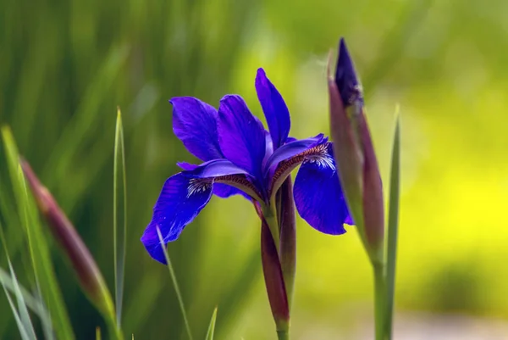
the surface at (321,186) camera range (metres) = 0.342
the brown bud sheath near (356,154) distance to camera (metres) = 0.266
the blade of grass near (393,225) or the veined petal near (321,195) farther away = veined petal
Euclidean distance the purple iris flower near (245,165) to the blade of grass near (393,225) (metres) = 0.077
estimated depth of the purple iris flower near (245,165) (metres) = 0.328
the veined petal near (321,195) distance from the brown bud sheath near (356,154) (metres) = 0.076
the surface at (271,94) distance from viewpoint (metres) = 0.336
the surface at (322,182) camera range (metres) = 0.343
